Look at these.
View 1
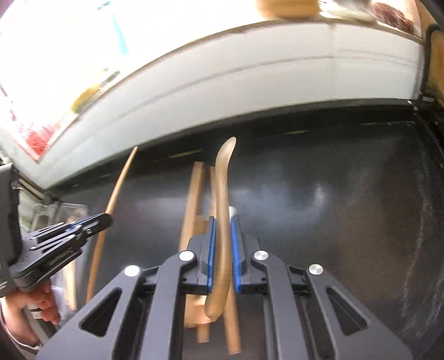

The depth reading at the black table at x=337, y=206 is 15.3 cm.
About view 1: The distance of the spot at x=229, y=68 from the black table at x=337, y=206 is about 19.2 cm.
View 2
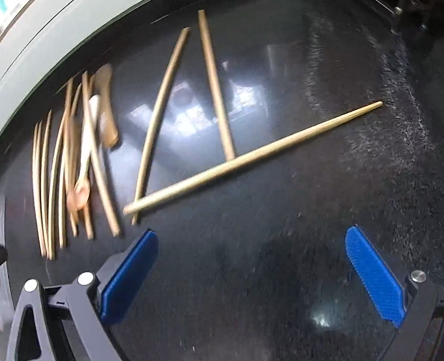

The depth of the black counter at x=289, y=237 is 14.0 cm.
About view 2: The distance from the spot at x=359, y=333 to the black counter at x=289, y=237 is 8.7 cm.
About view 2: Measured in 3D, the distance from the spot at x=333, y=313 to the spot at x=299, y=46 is 23.0 cm.
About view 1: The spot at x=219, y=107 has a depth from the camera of 22.4 cm.
